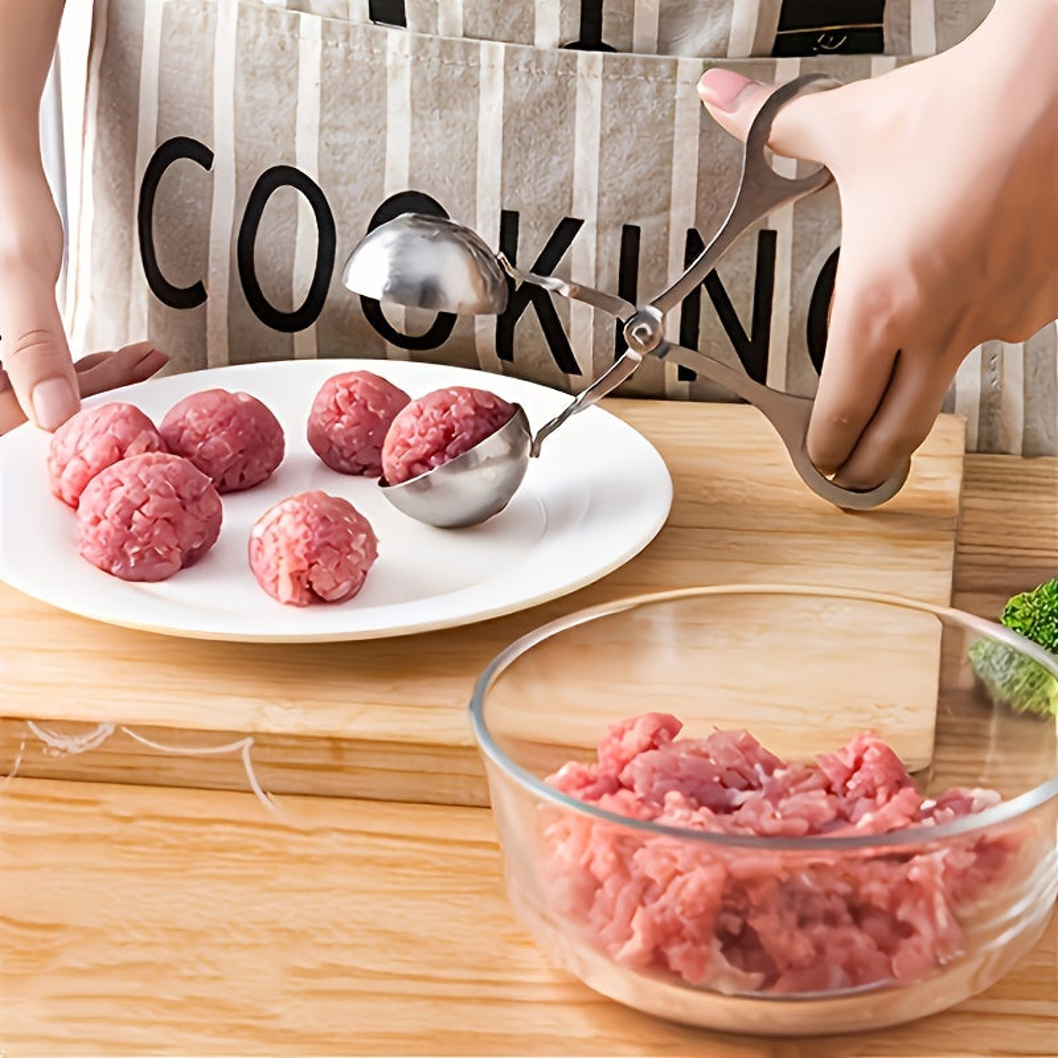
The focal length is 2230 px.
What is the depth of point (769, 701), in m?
0.557
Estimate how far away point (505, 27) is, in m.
0.800
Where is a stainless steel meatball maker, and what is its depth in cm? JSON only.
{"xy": [482, 288], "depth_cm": 67.8}
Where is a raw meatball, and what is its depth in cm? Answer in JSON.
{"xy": [147, 517], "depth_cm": 63.8}
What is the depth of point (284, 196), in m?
0.835
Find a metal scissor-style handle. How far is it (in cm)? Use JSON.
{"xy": [735, 380], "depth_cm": 67.9}
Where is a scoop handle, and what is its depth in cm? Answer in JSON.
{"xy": [786, 427], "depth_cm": 69.6}
